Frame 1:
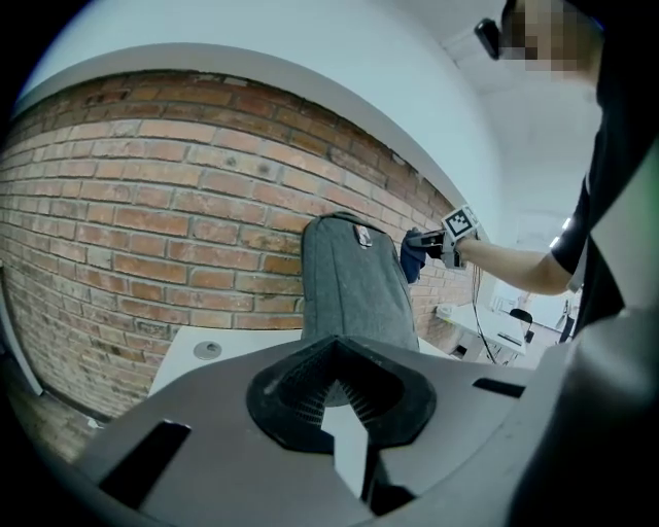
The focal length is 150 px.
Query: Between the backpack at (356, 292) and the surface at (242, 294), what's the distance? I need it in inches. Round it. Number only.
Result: 12
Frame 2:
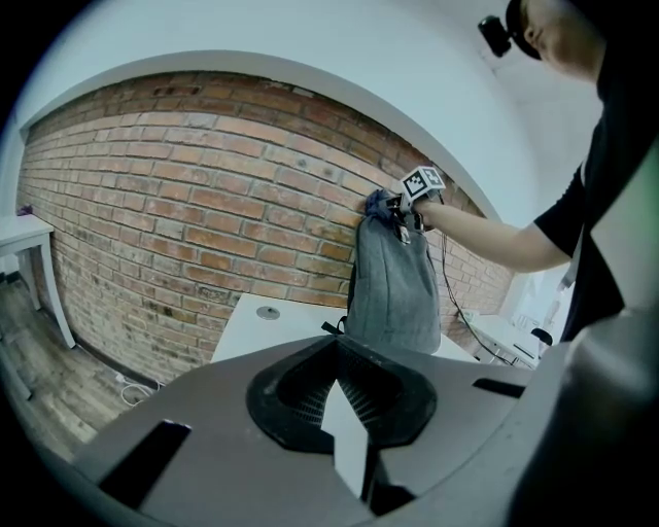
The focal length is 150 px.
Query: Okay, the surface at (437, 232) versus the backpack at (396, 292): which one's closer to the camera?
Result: backpack at (396, 292)
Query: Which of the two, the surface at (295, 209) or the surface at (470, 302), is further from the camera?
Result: surface at (470, 302)
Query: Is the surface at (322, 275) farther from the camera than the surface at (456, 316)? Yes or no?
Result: no
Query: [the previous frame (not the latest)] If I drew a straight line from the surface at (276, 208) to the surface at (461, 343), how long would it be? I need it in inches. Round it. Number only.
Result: 102
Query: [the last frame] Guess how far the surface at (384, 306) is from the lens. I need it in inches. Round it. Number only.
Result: 12
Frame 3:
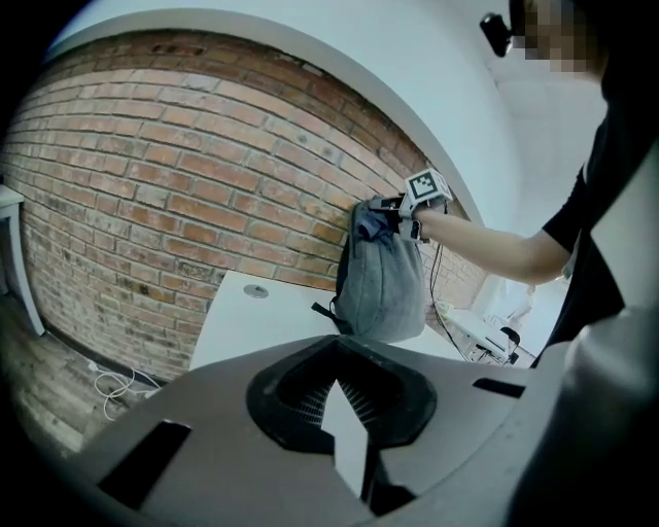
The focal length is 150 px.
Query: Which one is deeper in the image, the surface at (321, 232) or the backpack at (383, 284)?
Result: surface at (321, 232)
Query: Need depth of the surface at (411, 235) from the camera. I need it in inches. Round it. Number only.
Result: 13
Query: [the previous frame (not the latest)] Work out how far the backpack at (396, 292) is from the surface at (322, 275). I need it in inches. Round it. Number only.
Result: 10
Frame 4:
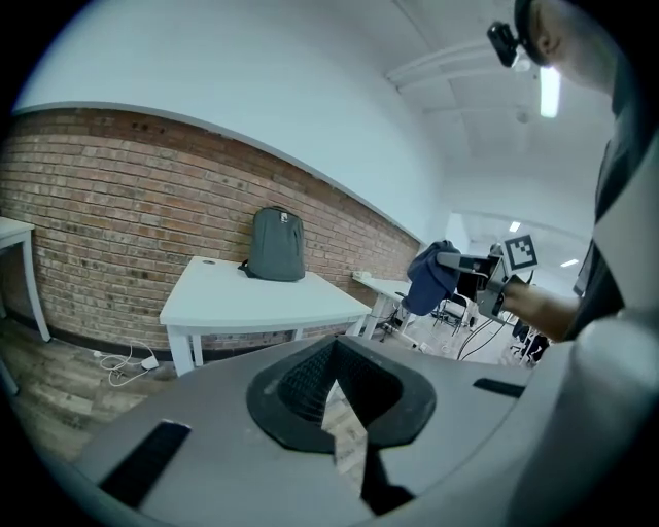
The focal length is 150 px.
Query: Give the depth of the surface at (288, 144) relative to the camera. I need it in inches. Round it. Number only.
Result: 28
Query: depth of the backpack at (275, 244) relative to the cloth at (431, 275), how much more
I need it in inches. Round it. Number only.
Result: 17
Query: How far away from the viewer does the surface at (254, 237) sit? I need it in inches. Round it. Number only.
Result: 27
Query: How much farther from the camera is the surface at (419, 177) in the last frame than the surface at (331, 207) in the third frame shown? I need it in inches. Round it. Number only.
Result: 43
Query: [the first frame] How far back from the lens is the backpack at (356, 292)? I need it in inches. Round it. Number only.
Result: 11
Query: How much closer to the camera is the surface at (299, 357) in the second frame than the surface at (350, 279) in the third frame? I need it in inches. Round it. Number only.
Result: 11
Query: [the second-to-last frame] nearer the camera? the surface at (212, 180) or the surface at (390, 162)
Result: surface at (212, 180)
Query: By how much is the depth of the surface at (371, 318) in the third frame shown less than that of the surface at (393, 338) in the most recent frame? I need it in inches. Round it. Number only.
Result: 64
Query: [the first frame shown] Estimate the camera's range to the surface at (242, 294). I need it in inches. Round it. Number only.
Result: 15
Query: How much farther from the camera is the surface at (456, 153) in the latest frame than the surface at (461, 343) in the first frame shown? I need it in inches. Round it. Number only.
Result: 9
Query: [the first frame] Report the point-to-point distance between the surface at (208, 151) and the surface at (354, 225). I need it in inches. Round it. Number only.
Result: 17
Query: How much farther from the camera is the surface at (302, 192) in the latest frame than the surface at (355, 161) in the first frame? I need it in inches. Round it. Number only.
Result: 21
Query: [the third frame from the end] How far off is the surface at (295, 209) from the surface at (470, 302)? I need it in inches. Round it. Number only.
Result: 51
